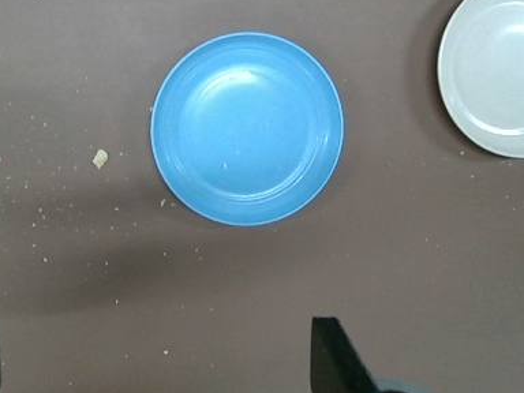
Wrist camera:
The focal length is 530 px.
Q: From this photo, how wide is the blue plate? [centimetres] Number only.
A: 19.8
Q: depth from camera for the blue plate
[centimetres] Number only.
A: 55.3
